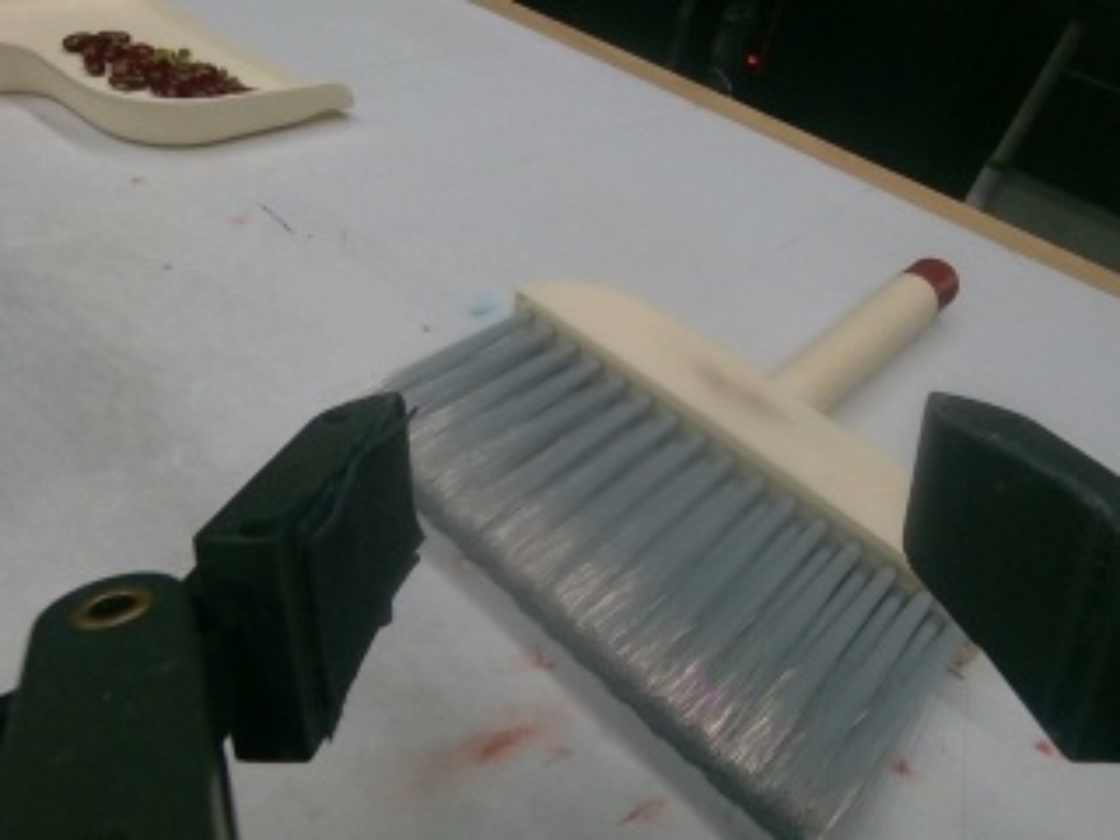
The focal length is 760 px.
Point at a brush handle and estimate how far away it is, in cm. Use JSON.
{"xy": [876, 327], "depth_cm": 26.9}
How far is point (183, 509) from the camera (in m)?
0.176
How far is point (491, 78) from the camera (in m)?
0.429
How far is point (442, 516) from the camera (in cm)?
18.0
